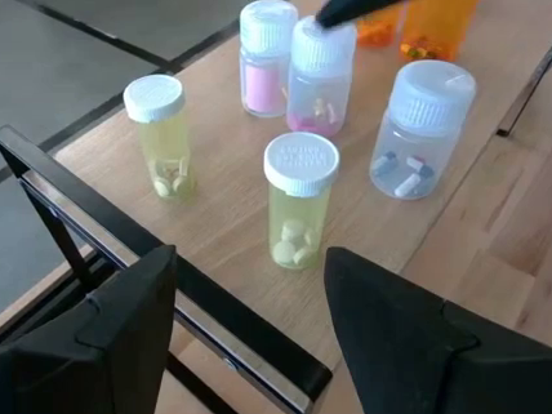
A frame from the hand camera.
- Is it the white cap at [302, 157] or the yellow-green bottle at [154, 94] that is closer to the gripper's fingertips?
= white cap
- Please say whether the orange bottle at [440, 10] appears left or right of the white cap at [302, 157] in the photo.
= right
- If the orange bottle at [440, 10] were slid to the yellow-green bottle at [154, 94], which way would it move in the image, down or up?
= down
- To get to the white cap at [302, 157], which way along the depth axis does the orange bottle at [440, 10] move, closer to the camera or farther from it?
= closer
